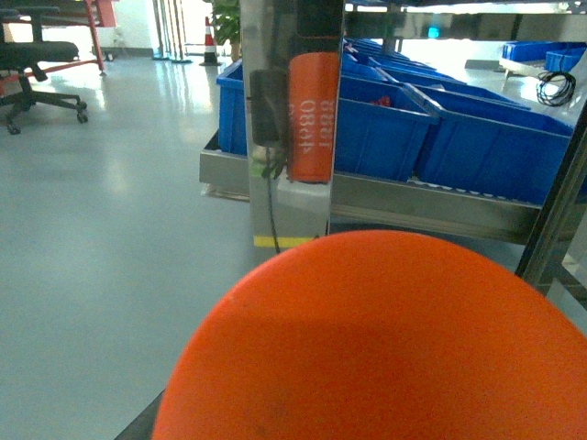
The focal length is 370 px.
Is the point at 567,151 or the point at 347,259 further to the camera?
the point at 567,151

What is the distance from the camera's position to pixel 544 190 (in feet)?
2.958

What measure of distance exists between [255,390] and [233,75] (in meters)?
0.893

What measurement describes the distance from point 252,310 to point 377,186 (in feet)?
2.597

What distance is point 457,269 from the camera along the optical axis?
3.03 inches

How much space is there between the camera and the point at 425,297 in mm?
73

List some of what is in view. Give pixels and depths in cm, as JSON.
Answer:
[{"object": "orange dome", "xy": [376, 345], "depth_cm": 6.8}]

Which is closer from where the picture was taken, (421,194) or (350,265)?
(350,265)

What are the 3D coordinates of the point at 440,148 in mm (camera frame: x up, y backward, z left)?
(184, -839, -320)

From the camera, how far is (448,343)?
6.8 centimetres

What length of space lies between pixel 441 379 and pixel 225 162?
0.783 metres

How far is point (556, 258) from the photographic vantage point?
2.613 feet

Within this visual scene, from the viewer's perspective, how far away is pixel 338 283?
0.246 feet

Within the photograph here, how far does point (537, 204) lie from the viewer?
90.4cm

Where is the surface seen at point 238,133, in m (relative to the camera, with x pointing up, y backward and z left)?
(0.213, -0.826, 0.139)

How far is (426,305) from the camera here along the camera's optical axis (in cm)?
7.2

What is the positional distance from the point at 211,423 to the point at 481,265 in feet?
0.203
